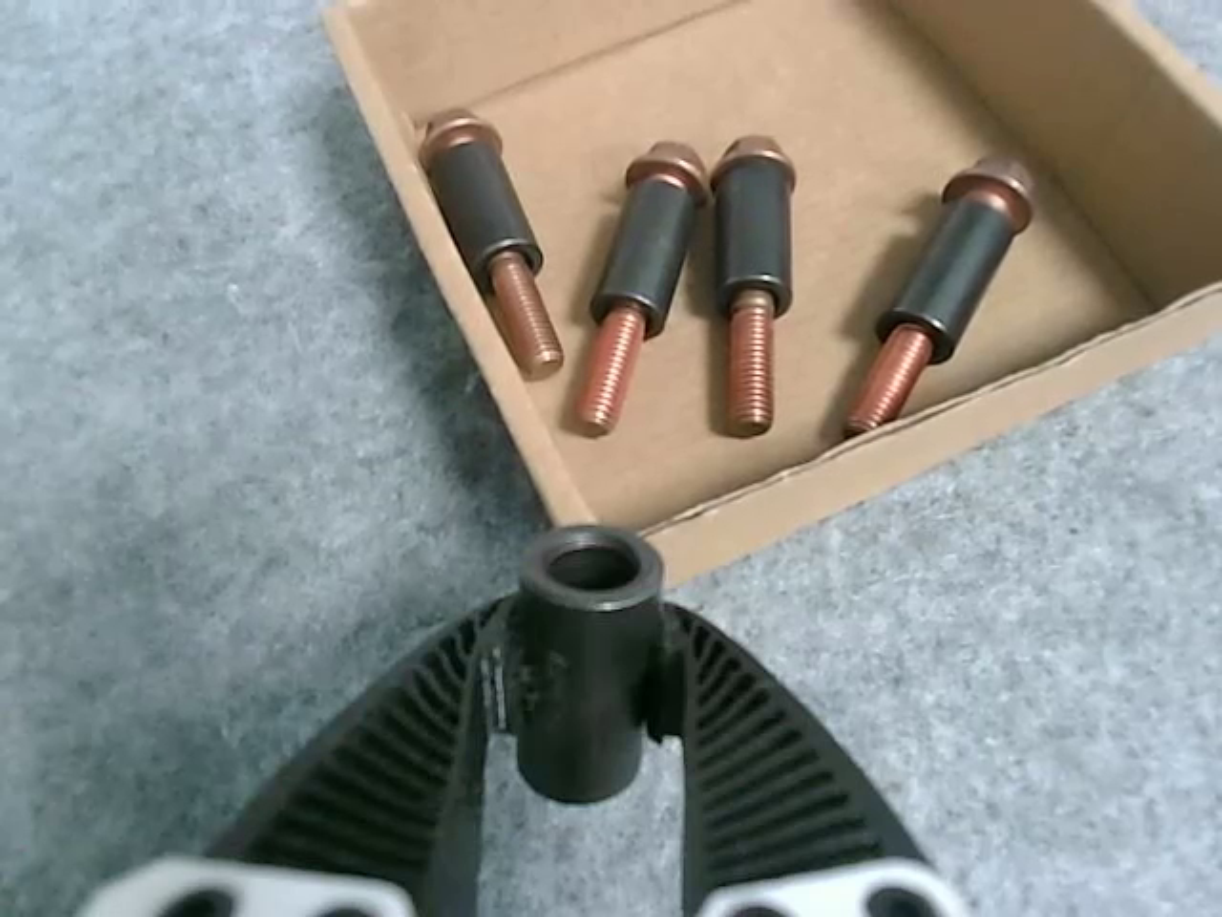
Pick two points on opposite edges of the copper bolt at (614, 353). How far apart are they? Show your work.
True size ≈ 3.0 cm
Endpoints: (588, 435), (631, 302)
Apparent size = sqrt((631 - 588)^2 + (435 - 302)^2) = 140 px
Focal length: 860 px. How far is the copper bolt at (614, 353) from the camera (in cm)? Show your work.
Distance from the camera = focal length * true size / apparent size = 860 * 3.0 / 140 = 18.4 cm
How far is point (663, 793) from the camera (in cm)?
15.3
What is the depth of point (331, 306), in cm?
20.6
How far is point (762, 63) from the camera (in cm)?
22.9
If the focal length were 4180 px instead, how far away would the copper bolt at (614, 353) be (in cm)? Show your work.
Distance from the camera = focal length * true size / apparent size = 4180 * 3.0 / 140 = 89.6 cm
